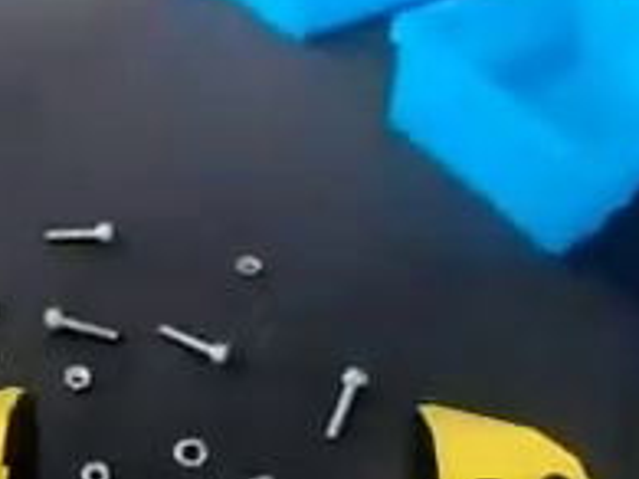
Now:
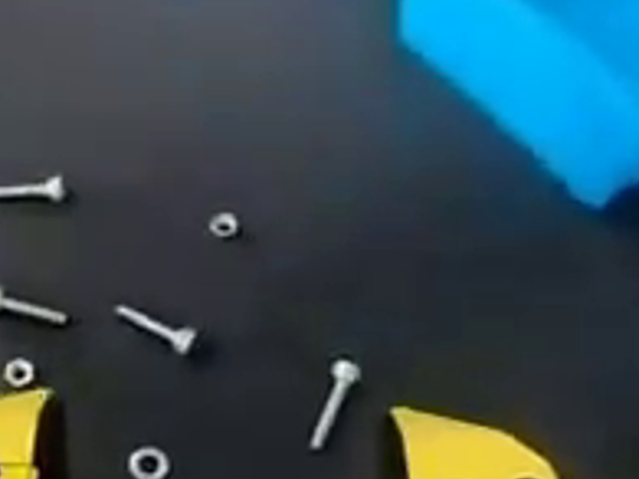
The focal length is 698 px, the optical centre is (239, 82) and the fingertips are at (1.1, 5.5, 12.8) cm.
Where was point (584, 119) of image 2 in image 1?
[547, 183]
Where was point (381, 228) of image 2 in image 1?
[377, 270]
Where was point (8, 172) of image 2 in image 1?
[58, 220]
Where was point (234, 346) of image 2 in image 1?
[260, 359]
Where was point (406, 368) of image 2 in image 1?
[409, 378]
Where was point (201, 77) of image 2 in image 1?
[222, 148]
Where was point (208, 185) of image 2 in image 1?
[230, 232]
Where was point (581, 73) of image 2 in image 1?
[545, 146]
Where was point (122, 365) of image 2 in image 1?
[166, 373]
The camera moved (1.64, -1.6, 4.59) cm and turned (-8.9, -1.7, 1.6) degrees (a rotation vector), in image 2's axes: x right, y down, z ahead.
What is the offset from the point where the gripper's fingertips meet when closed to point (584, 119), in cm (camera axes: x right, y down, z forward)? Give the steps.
Same point in image 1: (547, 183)
Lens distortion: large, but it mostly cancels out here
With the camera's turn undone = (547, 183) rotated by (8.9, 1.7, -1.6) degrees = (570, 66)
Parallax in y = 66 - 119 = -53 px
Pixels from centre = 66 - 82 = -16 px
Depth = (focal length * move down - pixels from centre * move ahead) / parallax = (698 * (-1.6) - (-16) * 4.59) / (-53) = (-1116.8 - (-73.44)) / (-53) = -1043.36 / (-53) = 19.7 cm
Right of the camera ~ 10.7 cm
Down from the camera ~ 1.2 cm
From the fingertips = (right, down, depth) - fingertips = (10.7, 1.2, 19.7) - (1.1, 5.5, 12.8) = (9.6, -4.3, 6.9) cm
Would closing now pinch that exact spot? no
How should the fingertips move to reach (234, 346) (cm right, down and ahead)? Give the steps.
Same point in image 1: (260, 359)
Lens distortion: large, but it mostly cancels out here
With the camera's turn undone = (260, 359) rotated by (8.9, 1.7, -1.6) degrees = (285, 239)
Parallax in y = 239 - 346 = -107 px
Pixels from centre = 239 - 82 = 157 px
Depth = (focal length * move down - pixels from centre * move ahead) / parallax = (698 * (-1.6) - 157 * 4.59) / (-107) = (-1116.8 - 720.63) / (-107) = -1837.43 / (-107) = 17.2 cm
Right of the camera ~ -0.1 cm
Down from the camera ~ 6.8 cm
From the fingertips = (right, down, depth) - fingertips = (-0.1, 6.8, 17.2) - (1.1, 5.5, 12.8) = (-1.2, 1.3, 4.4) cm
Would closing now pinch that exact spot? no
